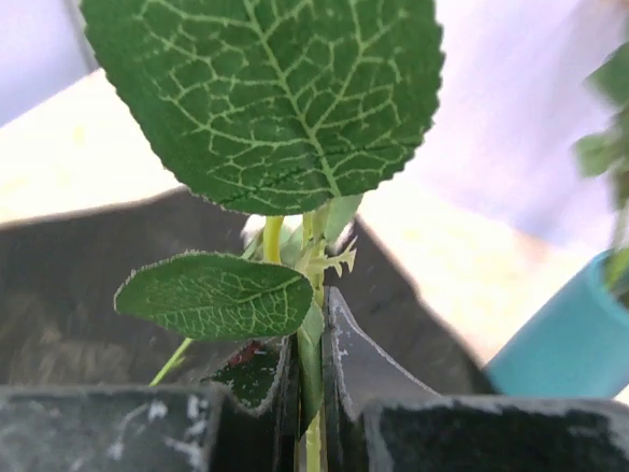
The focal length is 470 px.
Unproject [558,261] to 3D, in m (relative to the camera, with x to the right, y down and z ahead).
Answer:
(0.328, 0.035, 0.612)

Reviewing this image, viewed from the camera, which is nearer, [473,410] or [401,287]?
[473,410]

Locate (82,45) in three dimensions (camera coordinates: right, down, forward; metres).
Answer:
(-0.410, -0.336, 0.824)

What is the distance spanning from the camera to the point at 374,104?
67mm

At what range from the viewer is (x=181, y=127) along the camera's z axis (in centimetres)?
7.0

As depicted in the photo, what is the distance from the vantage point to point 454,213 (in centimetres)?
65.6

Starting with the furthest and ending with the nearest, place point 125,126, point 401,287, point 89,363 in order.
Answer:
point 125,126
point 401,287
point 89,363

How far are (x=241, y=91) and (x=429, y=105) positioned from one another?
1.06 inches

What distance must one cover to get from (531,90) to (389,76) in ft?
1.796

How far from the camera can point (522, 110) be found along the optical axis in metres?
0.551

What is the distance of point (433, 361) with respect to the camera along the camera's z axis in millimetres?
499

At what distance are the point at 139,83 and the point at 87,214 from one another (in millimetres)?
603

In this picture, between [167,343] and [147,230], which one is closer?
[167,343]

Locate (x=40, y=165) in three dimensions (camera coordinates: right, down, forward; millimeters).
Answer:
(-386, -100, 660)

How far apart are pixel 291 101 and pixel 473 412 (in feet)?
0.161

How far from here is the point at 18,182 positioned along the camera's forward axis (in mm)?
635

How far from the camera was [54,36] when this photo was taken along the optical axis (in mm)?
772

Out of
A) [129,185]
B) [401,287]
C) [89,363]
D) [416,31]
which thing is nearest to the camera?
[416,31]

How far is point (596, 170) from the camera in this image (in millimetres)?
334

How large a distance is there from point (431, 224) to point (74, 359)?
1.513 ft

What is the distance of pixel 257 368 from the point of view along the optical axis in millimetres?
84

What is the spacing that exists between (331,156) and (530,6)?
51.7 centimetres

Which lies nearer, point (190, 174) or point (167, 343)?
point (190, 174)
